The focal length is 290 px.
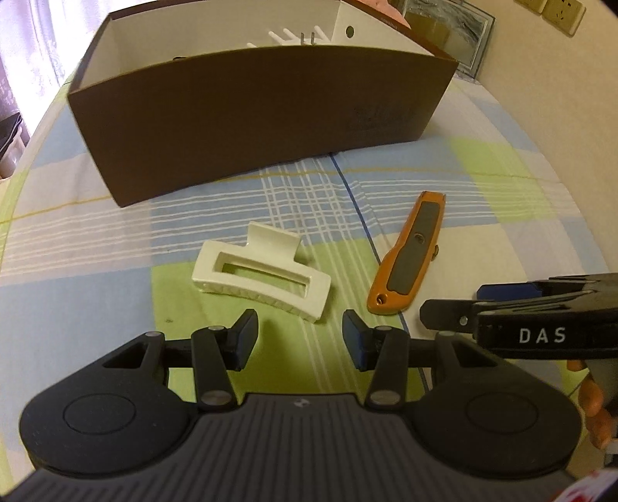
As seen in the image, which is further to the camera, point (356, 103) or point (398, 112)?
point (398, 112)

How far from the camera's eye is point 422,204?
0.804 feet

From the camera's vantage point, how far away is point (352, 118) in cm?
24.5

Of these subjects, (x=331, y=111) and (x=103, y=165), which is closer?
(x=103, y=165)

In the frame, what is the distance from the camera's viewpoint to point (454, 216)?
0.267 metres

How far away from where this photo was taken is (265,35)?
345mm

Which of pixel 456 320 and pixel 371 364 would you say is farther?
pixel 456 320

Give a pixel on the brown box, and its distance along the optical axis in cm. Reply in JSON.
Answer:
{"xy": [247, 115], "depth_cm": 19.6}

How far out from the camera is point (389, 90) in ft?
0.748

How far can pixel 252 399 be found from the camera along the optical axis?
0.060 metres

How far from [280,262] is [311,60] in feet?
0.472

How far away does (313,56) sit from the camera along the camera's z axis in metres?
0.170

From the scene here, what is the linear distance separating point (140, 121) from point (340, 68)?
0.149m

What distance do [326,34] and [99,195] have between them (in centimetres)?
40.7

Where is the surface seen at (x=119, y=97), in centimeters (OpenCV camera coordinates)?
(-11.2, -9.1, 13.4)

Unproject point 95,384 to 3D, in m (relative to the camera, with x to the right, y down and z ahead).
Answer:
(-0.054, 0.036, 0.054)

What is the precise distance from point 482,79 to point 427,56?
1.548 ft

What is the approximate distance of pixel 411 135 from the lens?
11.99 inches
